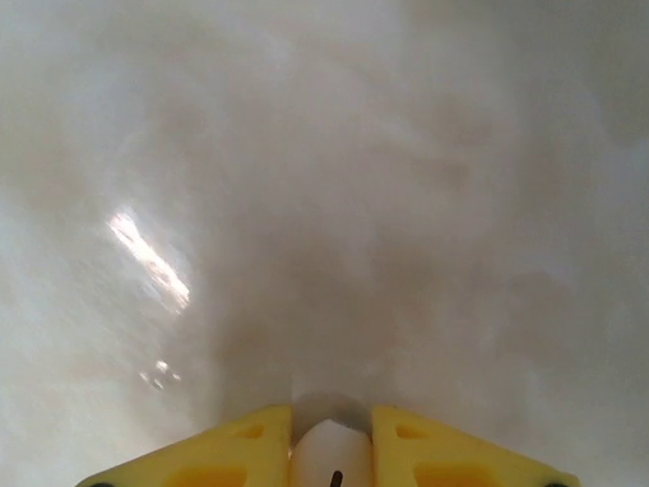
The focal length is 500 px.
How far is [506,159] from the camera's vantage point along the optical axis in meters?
0.08

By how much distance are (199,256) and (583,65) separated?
7.0 cm

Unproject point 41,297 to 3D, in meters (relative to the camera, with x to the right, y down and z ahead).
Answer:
(-0.050, 0.010, 0.088)

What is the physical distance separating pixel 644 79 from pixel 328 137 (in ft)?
0.17

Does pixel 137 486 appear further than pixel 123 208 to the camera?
No

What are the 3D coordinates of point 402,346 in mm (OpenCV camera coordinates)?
(14, 18, 90)

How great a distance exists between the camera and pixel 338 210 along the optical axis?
8.4cm

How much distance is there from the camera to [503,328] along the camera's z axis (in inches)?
3.50

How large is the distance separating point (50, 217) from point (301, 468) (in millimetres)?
60

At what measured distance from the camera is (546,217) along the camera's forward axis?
0.276ft

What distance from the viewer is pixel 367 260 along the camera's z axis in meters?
0.09

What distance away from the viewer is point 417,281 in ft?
0.28

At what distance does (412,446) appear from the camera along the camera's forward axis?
0.07 metres

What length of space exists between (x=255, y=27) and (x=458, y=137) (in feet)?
0.12

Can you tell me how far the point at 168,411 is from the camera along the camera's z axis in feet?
0.31

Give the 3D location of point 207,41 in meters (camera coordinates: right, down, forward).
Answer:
(-0.018, -0.031, 0.078)

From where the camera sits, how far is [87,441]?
0.10 m

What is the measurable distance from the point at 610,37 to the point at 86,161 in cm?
8.6

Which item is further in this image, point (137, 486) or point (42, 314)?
point (42, 314)

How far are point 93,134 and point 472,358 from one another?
0.08 metres
